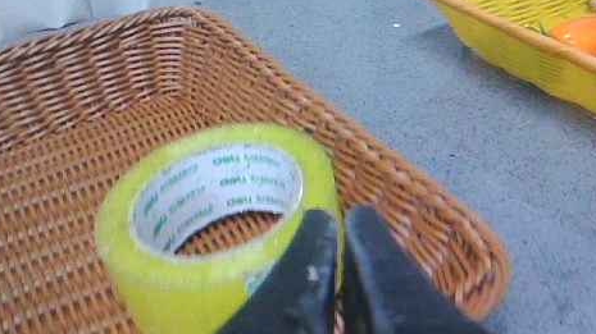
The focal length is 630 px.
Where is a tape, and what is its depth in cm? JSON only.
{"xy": [224, 170], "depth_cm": 32.9}
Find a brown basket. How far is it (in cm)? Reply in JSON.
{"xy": [36, 123], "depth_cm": 43.0}
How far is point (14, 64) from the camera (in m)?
0.416
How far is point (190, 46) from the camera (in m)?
0.462
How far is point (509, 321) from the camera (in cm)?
31.2
